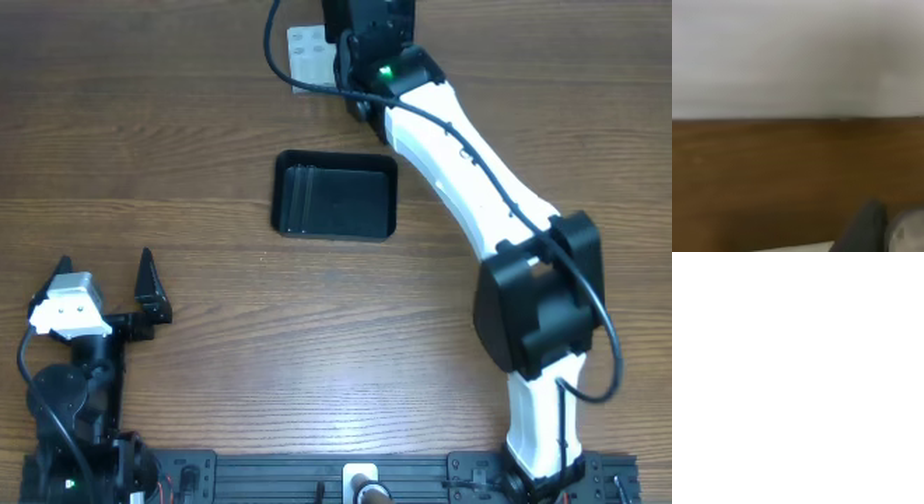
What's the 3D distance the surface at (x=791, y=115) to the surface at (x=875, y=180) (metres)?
0.092 metres
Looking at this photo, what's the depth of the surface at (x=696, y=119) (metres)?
0.410 metres
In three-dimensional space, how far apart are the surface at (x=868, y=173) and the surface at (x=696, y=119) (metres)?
0.147 metres
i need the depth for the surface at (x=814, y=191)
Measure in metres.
0.359 metres
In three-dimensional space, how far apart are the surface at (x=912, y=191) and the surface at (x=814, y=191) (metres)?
0.073 metres
